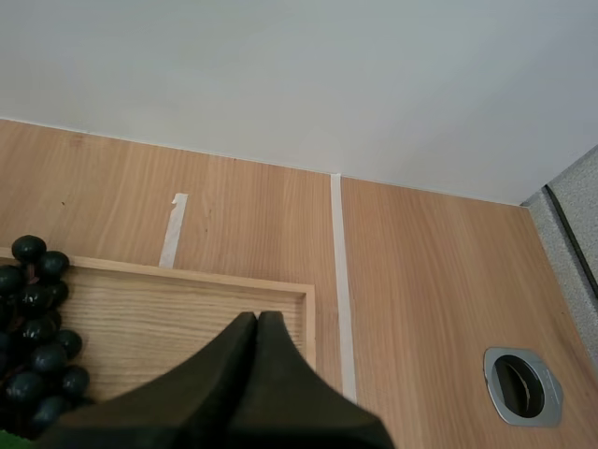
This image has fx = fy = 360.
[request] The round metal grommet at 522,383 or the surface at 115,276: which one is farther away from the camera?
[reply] The round metal grommet at 522,383.
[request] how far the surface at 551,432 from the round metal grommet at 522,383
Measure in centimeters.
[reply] Around 4.3 cm.
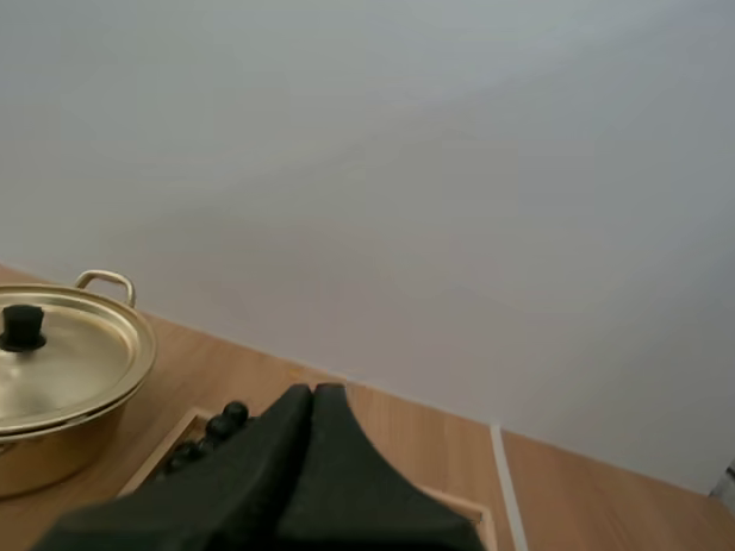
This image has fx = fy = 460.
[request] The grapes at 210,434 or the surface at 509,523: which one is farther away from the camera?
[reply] The surface at 509,523.
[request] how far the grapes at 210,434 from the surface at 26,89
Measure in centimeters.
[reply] Around 40.0 cm.
